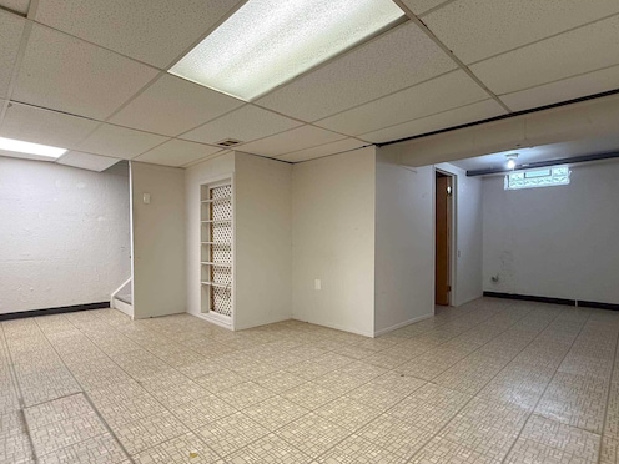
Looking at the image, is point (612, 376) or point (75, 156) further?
point (75, 156)

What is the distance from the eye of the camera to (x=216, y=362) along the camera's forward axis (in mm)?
3087

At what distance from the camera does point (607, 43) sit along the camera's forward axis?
6.16 feet

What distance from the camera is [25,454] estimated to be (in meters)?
1.70

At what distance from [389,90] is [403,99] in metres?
0.23

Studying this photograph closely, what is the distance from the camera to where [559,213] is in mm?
6027

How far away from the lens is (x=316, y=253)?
458cm

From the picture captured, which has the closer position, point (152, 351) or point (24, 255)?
point (152, 351)

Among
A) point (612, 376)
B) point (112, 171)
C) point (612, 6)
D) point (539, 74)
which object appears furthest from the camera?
point (112, 171)

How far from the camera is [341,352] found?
134 inches

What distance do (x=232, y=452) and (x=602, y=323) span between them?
545 cm

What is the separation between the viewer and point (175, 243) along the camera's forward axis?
16.8ft

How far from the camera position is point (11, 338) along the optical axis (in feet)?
12.1

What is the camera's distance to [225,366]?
2997mm

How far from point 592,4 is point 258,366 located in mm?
3298

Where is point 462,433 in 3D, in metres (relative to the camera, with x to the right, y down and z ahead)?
(0.95, 1.26, 1.98)

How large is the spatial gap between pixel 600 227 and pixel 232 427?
6727 mm

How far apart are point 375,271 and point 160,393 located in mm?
2613

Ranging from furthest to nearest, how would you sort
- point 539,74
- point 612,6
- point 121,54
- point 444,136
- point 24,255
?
point 24,255, point 444,136, point 539,74, point 121,54, point 612,6

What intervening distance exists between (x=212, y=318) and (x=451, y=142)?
3.91 m

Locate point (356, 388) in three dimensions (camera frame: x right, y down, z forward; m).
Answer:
(0.38, 1.28, 2.56)

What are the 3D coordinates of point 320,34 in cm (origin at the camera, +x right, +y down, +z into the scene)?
(6, -114, 188)
